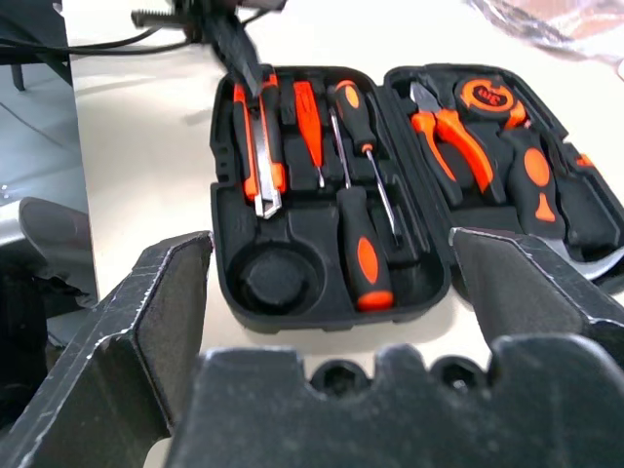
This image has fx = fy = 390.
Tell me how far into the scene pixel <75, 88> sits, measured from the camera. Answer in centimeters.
35.0 centimeters
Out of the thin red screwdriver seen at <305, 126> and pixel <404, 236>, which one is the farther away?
the thin red screwdriver seen at <305, 126>
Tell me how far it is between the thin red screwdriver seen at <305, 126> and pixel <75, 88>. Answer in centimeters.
22.0 centimeters
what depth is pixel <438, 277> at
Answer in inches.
9.3 inches
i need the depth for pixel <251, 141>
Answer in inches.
11.2 inches
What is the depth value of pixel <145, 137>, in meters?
0.318 meters
